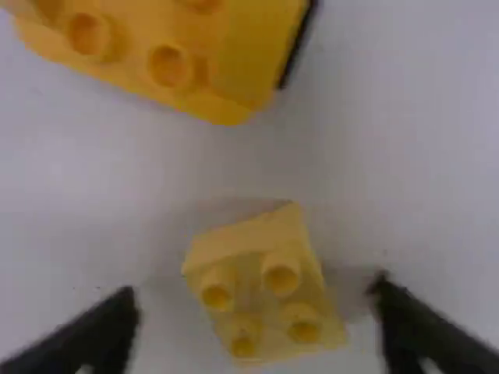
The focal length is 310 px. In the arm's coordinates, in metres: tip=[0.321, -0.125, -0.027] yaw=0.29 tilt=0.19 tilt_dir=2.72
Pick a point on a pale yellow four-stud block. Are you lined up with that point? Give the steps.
Pale yellow four-stud block: at (263, 287)
Going straight down, the gripper lands at: (257, 300)
Offset right in the picture ≈ 0.004 m
Offset up in the picture ≈ 0.019 m
Picture right, in the arm's axes = (cos(yaw), sin(yaw)) = (cos(0.29), sin(0.29)) = (0.958, 0.286)
Picture up, in the arm's axes = (-sin(yaw), cos(yaw)) = (-0.286, 0.958)
Move = offset right * picture right + offset up * picture up = 0.004 * (0.958, 0.286) + 0.019 * (-0.286, 0.958) = (-0.002, 0.019) m
New position = tip + move = (0.321, -0.125) + (-0.002, 0.019) = (0.319, -0.106) m
Length of the move = sqrt((-0.002)^2 + 0.019^2) = 0.019 m
Lined up (within 0.02 m)? 0.019 < 0.02, so yes
